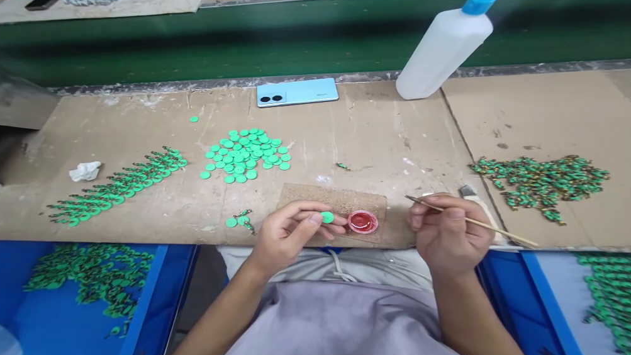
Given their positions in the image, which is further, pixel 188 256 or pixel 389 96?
pixel 188 256

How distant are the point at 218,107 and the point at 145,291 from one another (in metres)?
0.485

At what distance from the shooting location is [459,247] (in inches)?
9.14

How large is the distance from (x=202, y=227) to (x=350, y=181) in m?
0.255

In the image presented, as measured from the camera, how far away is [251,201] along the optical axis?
1.054 feet

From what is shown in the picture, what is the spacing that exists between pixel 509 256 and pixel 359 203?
378mm

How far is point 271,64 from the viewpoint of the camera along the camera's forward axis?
1.377 ft

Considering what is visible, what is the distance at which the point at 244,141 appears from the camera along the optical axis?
34.7 cm

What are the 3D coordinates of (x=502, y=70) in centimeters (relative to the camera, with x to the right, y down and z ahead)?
(37.1, -28.5, 41.9)

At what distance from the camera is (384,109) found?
38.2 cm

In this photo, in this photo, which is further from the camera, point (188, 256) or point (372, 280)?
point (188, 256)

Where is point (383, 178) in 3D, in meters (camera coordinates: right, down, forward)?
(0.108, 0.000, 0.340)

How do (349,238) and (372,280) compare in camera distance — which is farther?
(372,280)

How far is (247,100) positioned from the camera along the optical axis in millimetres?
381

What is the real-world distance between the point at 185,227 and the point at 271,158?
20.0 centimetres

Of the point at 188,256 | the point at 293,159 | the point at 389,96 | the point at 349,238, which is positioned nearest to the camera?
the point at 349,238

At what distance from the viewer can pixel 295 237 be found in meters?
0.231

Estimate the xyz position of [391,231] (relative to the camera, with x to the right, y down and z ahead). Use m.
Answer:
(0.108, 0.102, 0.319)

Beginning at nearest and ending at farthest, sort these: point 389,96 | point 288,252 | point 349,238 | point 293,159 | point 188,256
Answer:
point 288,252 → point 349,238 → point 293,159 → point 389,96 → point 188,256

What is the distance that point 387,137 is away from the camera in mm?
362

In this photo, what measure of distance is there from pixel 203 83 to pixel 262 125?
0.205m

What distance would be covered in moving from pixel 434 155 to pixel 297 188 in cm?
24.0

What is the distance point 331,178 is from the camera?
0.337m
